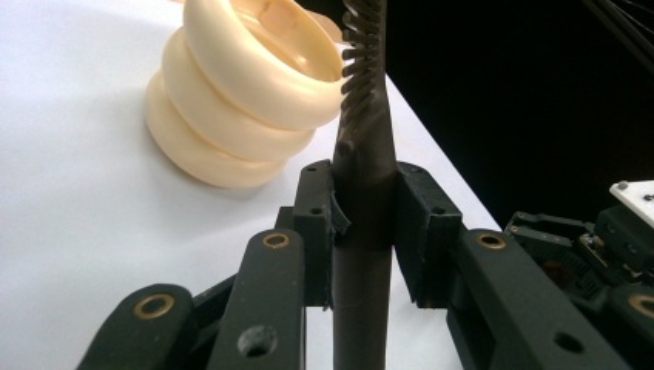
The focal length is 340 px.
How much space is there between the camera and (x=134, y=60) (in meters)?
0.24

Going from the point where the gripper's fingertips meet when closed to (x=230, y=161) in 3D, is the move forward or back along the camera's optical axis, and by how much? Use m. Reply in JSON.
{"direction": "forward", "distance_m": 0.084}

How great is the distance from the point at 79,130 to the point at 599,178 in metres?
1.16

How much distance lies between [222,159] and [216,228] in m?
0.04

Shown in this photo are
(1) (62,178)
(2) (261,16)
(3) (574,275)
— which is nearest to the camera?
(1) (62,178)

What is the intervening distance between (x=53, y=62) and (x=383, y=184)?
0.707 ft

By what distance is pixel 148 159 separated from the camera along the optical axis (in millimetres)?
201

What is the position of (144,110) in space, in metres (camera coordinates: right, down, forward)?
(-0.119, -0.049, 0.218)

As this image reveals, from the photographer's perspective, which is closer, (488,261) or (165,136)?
(488,261)

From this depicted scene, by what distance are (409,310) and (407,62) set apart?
3.765 feet

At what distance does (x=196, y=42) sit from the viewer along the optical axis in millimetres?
159

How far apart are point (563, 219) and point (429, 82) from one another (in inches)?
40.17

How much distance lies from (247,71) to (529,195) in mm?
1123

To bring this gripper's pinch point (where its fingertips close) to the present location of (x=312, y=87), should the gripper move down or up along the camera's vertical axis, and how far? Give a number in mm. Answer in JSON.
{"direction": "up", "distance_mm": 57}

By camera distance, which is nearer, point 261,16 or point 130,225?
point 130,225

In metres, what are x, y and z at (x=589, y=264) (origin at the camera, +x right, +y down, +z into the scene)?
(0.202, 0.061, 0.253)

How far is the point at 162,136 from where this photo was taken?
0.19m

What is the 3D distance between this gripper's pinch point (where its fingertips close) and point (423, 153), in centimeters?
40.2

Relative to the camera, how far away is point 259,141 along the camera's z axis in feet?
0.61

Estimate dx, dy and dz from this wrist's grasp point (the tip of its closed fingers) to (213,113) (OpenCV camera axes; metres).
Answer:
(-0.068, -0.043, 0.060)

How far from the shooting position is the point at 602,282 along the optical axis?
0.793 ft

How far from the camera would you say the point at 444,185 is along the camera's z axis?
470 mm

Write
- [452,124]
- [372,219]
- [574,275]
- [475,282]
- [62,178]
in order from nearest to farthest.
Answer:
[475,282], [372,219], [62,178], [574,275], [452,124]

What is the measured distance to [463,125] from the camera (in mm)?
1157

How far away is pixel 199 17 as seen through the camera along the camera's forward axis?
0.513 feet

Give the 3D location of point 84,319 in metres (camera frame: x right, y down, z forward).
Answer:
(-0.102, 0.058, 0.141)

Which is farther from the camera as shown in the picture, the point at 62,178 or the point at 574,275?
the point at 574,275
